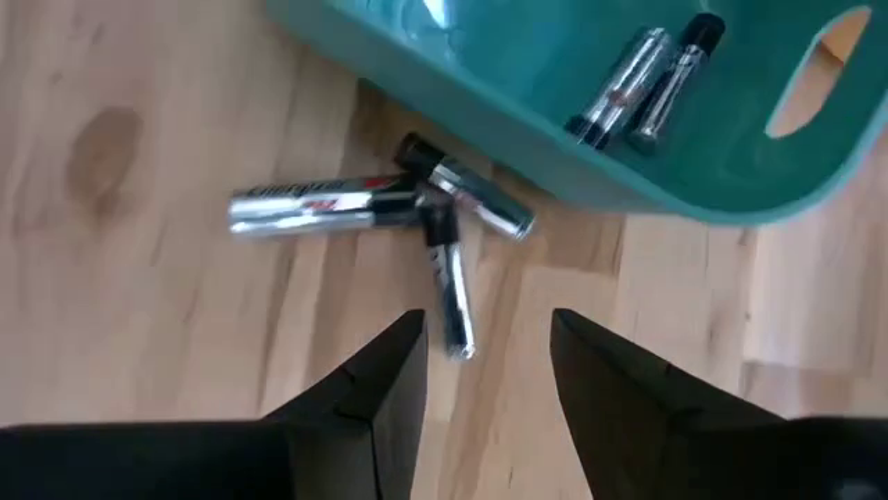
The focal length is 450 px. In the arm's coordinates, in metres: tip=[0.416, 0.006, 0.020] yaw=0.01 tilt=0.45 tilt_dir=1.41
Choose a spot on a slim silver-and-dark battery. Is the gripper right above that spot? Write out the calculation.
Slim silver-and-dark battery: at (436, 214)
Going straight down, the gripper lands at: (479, 322)
Offset right in the picture ≈ -0.013 m
Offset up in the picture ≈ 0.031 m
Picture right, in the arm's axes = (cos(yaw), sin(yaw)) = (cos(0.01), sin(0.01)) = (1.000, 0.010)
Picture up, in the arm's axes = (-sin(yaw), cos(yaw)) = (-0.010, 1.000)
Move = offset right × picture right + offset up × picture up = -0.013 × (1.000, 0.010) + 0.031 × (-0.010, 1.000) = (-0.013, 0.031) m
New position = tip + move = (0.416, 0.006) + (-0.013, 0.031) = (0.403, 0.037) m
Length of the move = √((-0.013)² + 0.031²) = 0.034 m
Lined up (within 0.02 m)? 0.034 ≥ 0.02, so no
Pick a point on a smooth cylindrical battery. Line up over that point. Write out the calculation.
Smooth cylindrical battery: at (643, 63)
Going straight down, the gripper lands at: (479, 322)
Offset right in the picture ≈ 0.047 m
Offset up in the picture ≈ 0.076 m
Picture right, in the arm's axes = (cos(yaw), sin(yaw)) = (cos(0.01), sin(0.01)) = (1.000, 0.010)
Picture up, in the arm's axes = (-sin(yaw), cos(yaw)) = (-0.010, 1.000)
Move = offset right × picture right + offset up × picture up = 0.047 × (1.000, 0.010) + 0.076 × (-0.010, 1.000) = (0.046, 0.076) m
New position = tip + move = (0.416, 0.006) + (0.046, 0.076) = (0.462, 0.082) m
Length of the move = √(0.046² + 0.076²) = 0.089 m
Lined up before the move (within 0.02 m)? 0.089 ≥ 0.02, so no
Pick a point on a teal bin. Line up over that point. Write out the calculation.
Teal bin: at (494, 64)
Going straight down, the gripper lands at: (479, 322)
Offset right in the picture ≈ 0.005 m
Offset up in the picture ≈ 0.078 m
Picture right, in the arm's axes = (cos(yaw), sin(yaw)) = (cos(0.01), sin(0.01)) = (1.000, 0.010)
Picture up, in the arm's axes = (-sin(yaw), cos(yaw)) = (-0.010, 1.000)
Move = offset right × picture right + offset up × picture up = 0.005 × (1.000, 0.010) + 0.078 × (-0.010, 1.000) = (0.004, 0.078) m
New position = tip + move = (0.416, 0.006) + (0.004, 0.078) = (0.420, 0.084) m
Length of the move = √(0.004² + 0.078²) = 0.078 m
Lined up before the move (within 0.02 m)? 0.078 ≥ 0.02, so no
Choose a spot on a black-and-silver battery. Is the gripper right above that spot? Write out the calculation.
Black-and-silver battery: at (368, 202)
Going straight down, the gripper lands at: (479, 322)
Offset right in the picture ≈ -0.032 m
Offset up in the picture ≈ 0.033 m
Picture right, in the arm's axes = (cos(yaw), sin(yaw)) = (cos(0.01), sin(0.01)) = (1.000, 0.010)
Picture up, in the arm's axes = (-sin(yaw), cos(yaw)) = (-0.010, 1.000)
Move = offset right × picture right + offset up × picture up = -0.032 × (1.000, 0.010) + 0.033 × (-0.010, 1.000) = (-0.032, 0.033) m
New position = tip + move = (0.416, 0.006) + (-0.032, 0.033) = (0.384, 0.039) m
Length of the move = √((-0.032)² + 0.033²) = 0.046 m
Lined up (within 0.02 m)? 0.046 ≥ 0.02, so no
